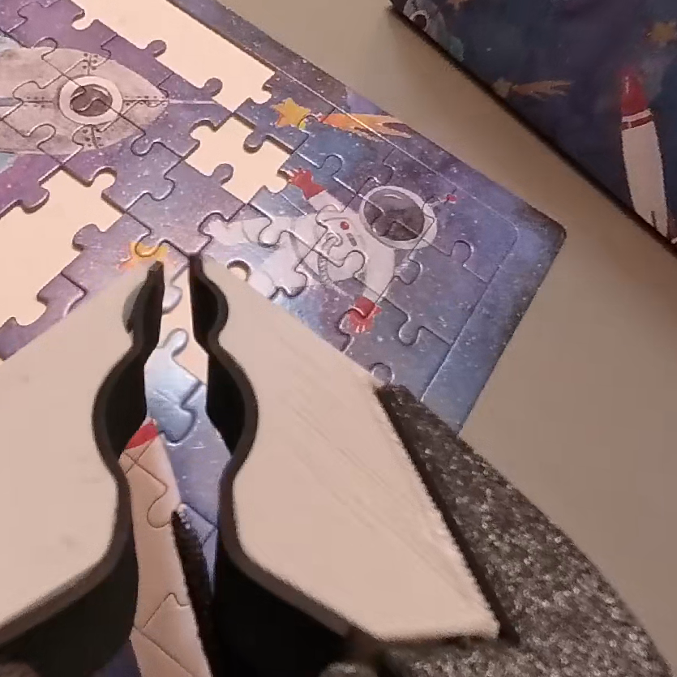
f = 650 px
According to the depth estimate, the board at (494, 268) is 24.8 centimetres from the camera.
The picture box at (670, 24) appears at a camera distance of 25.3 centimetres.
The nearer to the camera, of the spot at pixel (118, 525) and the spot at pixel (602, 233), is the spot at pixel (118, 525).
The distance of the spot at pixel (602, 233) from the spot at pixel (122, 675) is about 22.6 centimetres.
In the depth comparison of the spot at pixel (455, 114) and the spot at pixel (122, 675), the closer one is the spot at pixel (122, 675).
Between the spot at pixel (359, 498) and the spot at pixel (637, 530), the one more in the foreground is the spot at pixel (359, 498).
